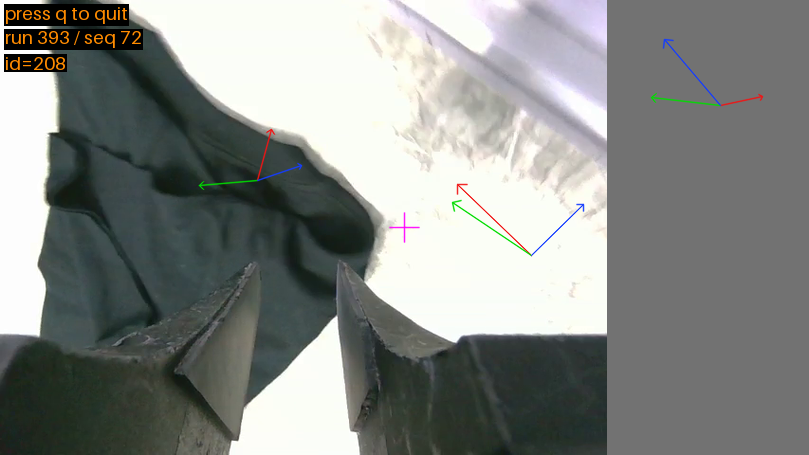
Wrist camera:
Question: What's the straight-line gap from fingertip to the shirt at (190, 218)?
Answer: Approximately 4.7 inches.

